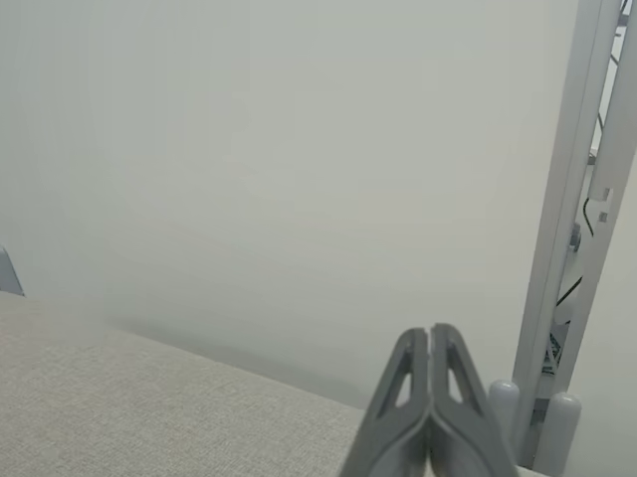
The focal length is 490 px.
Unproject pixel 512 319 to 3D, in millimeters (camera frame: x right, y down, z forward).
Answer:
(229, 97, 553)

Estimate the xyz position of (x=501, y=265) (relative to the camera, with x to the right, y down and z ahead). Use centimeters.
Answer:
(20.7, 3.1, 53.4)

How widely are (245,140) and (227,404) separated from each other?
13.94 inches

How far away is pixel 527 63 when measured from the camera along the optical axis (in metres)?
0.447

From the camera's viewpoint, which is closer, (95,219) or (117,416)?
(117,416)

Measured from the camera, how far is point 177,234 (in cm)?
77.2

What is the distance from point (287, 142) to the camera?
61.9cm

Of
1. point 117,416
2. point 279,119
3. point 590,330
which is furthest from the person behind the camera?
point 279,119

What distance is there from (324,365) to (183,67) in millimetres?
439

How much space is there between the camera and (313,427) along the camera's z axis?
376 millimetres

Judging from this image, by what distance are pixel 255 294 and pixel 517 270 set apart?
15.01 inches

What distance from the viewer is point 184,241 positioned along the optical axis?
30.27 inches

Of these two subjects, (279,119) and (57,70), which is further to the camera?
(57,70)

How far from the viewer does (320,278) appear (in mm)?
671

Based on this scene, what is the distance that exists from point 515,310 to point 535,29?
12.04 inches

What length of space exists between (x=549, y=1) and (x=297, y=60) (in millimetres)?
276

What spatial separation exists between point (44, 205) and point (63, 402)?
0.583 meters

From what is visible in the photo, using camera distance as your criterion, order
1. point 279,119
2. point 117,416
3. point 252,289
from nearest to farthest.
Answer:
1. point 117,416
2. point 279,119
3. point 252,289

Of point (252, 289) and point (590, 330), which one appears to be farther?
point (252, 289)

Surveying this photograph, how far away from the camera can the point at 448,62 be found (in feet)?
1.594

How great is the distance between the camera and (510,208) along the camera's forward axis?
0.505 m

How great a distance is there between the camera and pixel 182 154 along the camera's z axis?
70.7 centimetres

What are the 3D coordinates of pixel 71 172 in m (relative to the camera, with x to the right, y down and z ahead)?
(-0.367, -0.099, 0.830)
